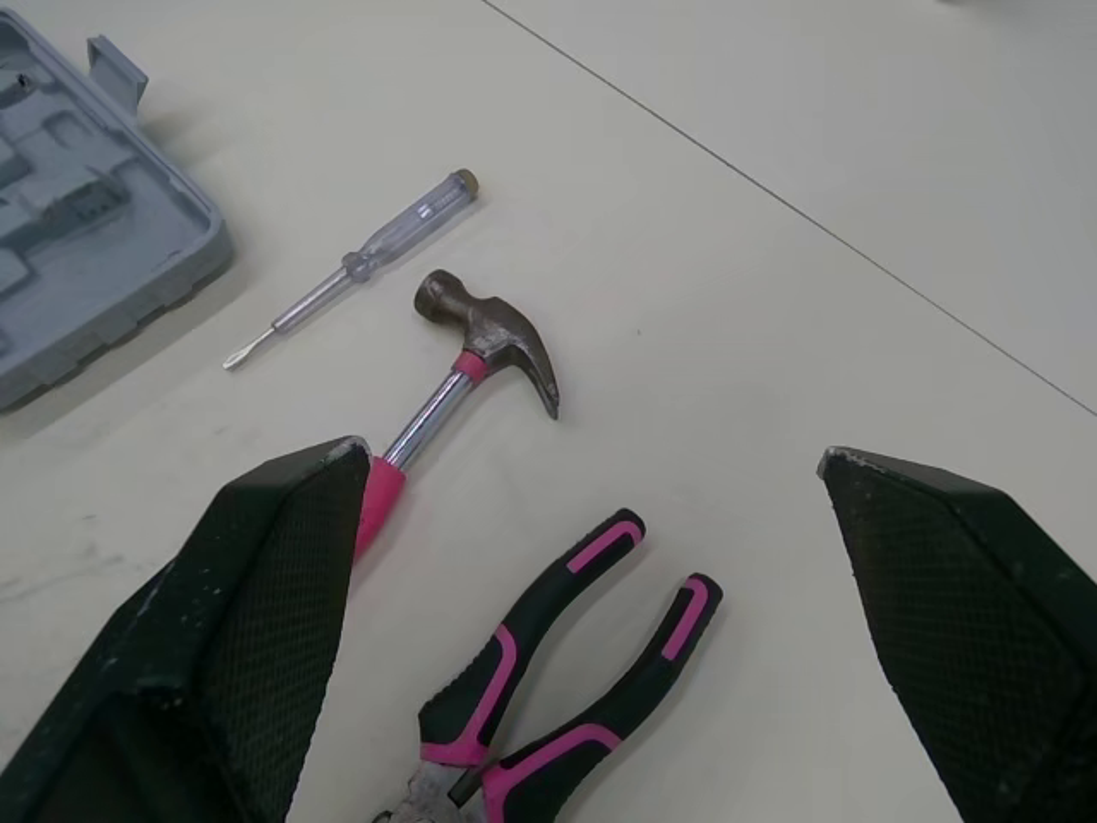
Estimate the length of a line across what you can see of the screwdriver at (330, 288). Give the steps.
Physical size ≈ 13.0 cm
Edges: (227, 369), (474, 178)
Size in pixels = √((474 − 227)² + (369 − 178)²) = 312 px
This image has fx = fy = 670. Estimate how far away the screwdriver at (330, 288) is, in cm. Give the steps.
Depth = focal length × physical size ÷ size in pixels = 670 × 13.0 ÷ 312 = 27.9 cm
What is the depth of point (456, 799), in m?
0.190
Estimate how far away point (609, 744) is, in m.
0.197
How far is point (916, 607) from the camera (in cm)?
7.9
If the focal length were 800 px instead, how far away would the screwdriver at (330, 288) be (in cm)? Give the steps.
Depth = focal length × physical size ÷ size in pixels = 800 × 13.0 ÷ 312 = 33.3 cm
